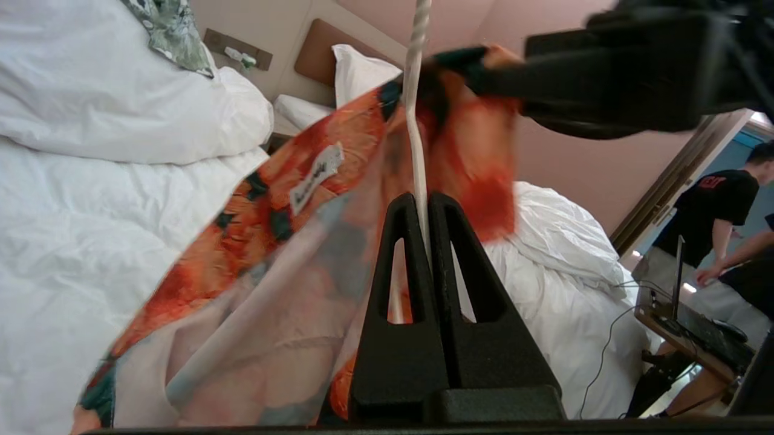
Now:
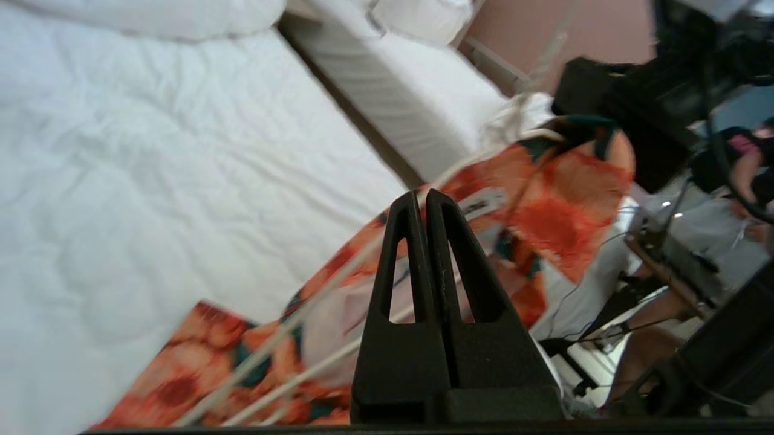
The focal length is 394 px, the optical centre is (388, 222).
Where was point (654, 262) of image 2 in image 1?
[673, 335]
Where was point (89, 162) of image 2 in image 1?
[62, 283]
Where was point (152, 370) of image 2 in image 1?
out of view
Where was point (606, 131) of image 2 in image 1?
moved
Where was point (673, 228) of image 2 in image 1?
[683, 298]
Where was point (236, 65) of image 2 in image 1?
[224, 182]
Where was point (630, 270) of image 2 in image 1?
[652, 349]
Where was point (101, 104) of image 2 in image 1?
[85, 227]
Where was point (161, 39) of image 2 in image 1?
[152, 165]
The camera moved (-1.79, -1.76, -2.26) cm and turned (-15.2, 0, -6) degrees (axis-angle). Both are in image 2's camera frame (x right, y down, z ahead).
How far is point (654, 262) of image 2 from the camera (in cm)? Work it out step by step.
Same point in image 1: (673, 335)
Lens distortion: small
Without the rotation = (673, 335) rotated by (15.2, 0, 6) degrees = (652, 255)
Parallax in y = 255 - 262 = -7 px, too small to triangulate
Depth by eye ~ 105.7 cm
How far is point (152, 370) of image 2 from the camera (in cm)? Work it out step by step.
Same point in image 1: out of view, so can't triangulate
Depth by eye ~ 37.8 cm
